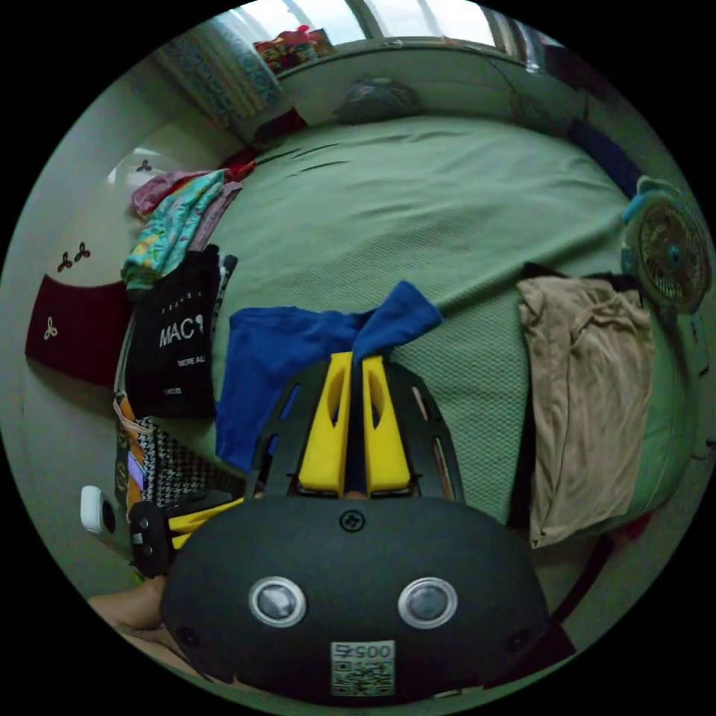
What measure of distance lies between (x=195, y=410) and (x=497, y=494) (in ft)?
2.129

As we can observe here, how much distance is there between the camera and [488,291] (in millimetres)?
312

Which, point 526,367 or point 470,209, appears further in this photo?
point 470,209

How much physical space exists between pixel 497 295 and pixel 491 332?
0.072 m

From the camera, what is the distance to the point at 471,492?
261 mm

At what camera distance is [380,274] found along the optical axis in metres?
0.393

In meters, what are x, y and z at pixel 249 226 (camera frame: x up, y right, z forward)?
(0.477, -0.391, 0.583)

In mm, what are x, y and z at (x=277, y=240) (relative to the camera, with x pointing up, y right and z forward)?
(338, -231, 498)

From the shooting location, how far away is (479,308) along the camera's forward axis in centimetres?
31.9

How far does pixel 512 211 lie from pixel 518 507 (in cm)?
60.2

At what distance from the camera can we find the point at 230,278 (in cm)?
51.3

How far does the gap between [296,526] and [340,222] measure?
22.32 inches

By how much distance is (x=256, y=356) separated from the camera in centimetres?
40.4

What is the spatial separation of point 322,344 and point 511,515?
44.0 cm

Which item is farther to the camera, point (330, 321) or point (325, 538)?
point (330, 321)

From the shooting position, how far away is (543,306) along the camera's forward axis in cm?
24.4

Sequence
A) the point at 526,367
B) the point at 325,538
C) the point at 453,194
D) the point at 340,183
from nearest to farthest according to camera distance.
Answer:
the point at 325,538
the point at 526,367
the point at 453,194
the point at 340,183

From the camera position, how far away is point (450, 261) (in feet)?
1.188

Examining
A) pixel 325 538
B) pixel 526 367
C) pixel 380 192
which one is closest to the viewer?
pixel 325 538

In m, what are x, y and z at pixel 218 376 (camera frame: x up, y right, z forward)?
(-0.033, -0.354, 0.448)

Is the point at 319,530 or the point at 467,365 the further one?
the point at 467,365

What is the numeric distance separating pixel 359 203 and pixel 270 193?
46.7 cm

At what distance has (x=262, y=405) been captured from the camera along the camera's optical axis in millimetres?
386
